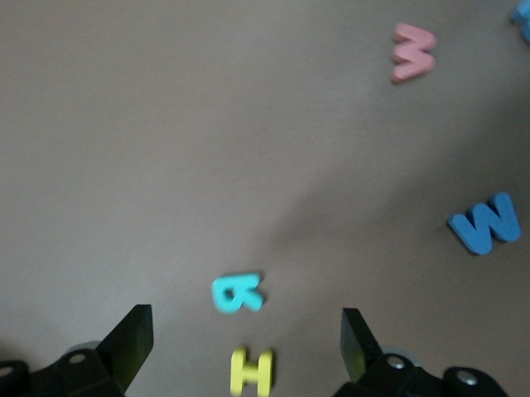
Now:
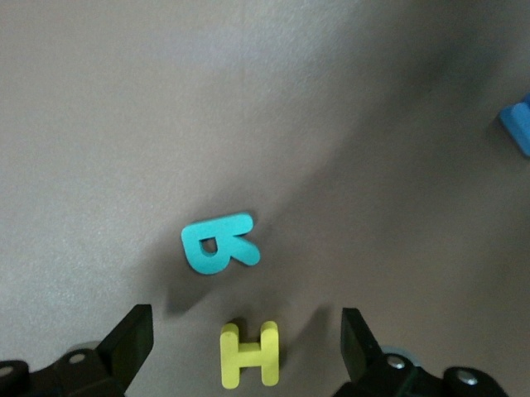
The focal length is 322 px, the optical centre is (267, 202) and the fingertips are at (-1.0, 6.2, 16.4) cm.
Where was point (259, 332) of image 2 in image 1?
[259, 359]
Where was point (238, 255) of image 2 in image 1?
[248, 302]
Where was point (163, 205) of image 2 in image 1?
[204, 263]
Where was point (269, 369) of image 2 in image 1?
[263, 386]
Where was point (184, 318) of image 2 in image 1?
[206, 344]
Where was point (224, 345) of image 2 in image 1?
[233, 363]
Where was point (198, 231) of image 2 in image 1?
[223, 283]
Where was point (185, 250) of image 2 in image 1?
[213, 295]
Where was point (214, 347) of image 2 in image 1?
[227, 365]
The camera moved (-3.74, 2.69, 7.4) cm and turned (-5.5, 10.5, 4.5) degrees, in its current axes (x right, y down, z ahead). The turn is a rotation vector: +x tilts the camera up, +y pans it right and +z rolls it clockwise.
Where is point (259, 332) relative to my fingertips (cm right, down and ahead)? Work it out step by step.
Same point in image 1: (259, 359)
Lens distortion: small
Corrected for the turn = (259, 359) rotated by (5.5, -10.5, -4.5) degrees = (212, 327)
Disparity in x = 212 - 259 = -47 px
Pixels from centre = 212 - 267 = -55 px
Depth = (focal length × move right - pixels from centre × move ahead) / disparity = (322 × (-3.74) - (-55) × 7.4) / (-47) = (-1204.28 - (-407)) / (-47) = -797.28 / (-47) = 17.0 cm
Right of the camera = (x - centre x) × depth / focal length = (259 - 267) × 17.0 / 322 = -0.4 cm
Down from the camera = (y - centre y) × depth / focal length = (332 - 202) × 17.0 / 322 = 6.9 cm
Offset = (right, down, depth) - fingertips = (-0.4, 6.9, 17.0) - (-1.0, 6.2, 16.4) = (0.6, 0.7, 0.6) cm
Between the fingers? yes
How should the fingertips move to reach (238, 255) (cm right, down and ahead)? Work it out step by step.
Same point in image 1: (248, 302)
Lens distortion: small
Corrected for the turn = (248, 302) rotated by (5.5, -10.5, -4.5) degrees = (196, 275)
Disparity in x = 196 - 238 = -42 px
Pixels from centre = 196 - 267 = -71 px
Depth = (focal length × move right - pixels from centre × move ahead) / disparity = (322 × (-3.74) - (-71) × 7.4) / (-42) = (-1204.28 - (-525.4)) / (-42) = -678.88 / (-42) = 16.2 cm
Right of the camera = (x - centre x) × depth / focal length = (238 - 267) × 16.2 / 322 = -1.5 cm
Down from the camera = (y - centre y) × depth / focal length = (255 - 202) × 16.2 / 322 = 2.7 cm
Offset = (right, down, depth) - fingertips = (-1.5, 2.7, 16.2) - (-1.0, 6.2, 16.4) = (-0.5, -3.5, -0.2) cm
Between the fingers? no
